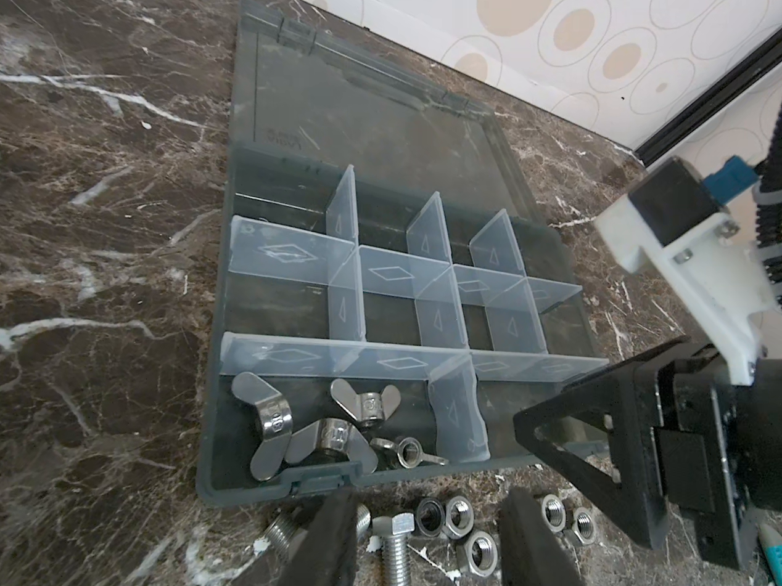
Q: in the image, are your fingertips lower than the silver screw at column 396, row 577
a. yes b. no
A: b.
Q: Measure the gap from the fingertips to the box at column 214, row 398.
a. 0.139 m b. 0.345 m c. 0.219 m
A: a.
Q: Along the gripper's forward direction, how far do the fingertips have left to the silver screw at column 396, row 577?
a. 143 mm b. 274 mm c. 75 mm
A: c.
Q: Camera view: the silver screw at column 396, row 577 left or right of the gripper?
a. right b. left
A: b.
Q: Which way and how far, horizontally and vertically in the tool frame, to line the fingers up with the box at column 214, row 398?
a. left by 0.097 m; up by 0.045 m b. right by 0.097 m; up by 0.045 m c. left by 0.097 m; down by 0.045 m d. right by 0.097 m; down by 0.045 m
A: c.
